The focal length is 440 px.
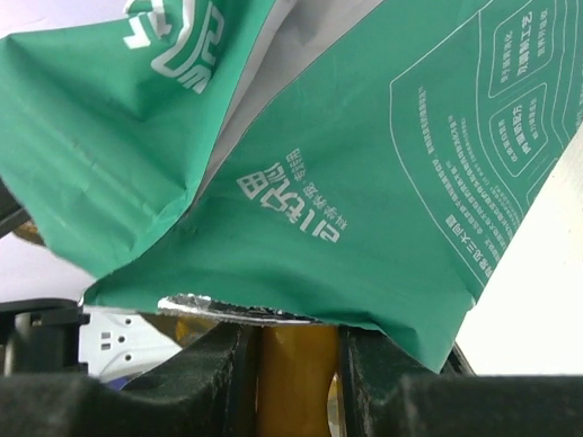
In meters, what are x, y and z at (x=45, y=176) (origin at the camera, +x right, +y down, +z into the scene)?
(-0.054, -0.009, 0.101)

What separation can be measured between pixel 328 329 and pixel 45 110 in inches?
3.10

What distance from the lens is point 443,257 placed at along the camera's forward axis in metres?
0.124

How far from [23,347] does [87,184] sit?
38.3 centimetres

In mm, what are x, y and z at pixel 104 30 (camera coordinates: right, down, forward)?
(-40, -40, 97)

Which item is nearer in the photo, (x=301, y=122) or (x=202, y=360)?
(x=202, y=360)

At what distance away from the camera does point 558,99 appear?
0.154 meters

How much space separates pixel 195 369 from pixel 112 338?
0.392 meters

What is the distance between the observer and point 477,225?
13.3 cm

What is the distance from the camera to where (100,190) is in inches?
3.92

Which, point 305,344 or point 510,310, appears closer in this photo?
point 305,344

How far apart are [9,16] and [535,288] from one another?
60.4cm

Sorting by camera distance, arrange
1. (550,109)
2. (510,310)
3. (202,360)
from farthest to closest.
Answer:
(510,310) → (550,109) → (202,360)

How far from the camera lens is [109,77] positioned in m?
0.100

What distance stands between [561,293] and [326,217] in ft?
0.861

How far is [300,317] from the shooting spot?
0.330ft

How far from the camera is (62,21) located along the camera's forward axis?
53.8cm

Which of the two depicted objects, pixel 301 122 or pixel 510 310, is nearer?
pixel 301 122

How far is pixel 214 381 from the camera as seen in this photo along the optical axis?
0.072 m

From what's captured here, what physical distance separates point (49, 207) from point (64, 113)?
0.069ft

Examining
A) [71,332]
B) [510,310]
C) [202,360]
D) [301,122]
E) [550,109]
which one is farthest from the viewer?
[71,332]

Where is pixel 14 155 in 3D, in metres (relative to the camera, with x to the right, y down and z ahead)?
(-0.061, -0.014, 0.101)

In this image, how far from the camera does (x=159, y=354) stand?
0.437m
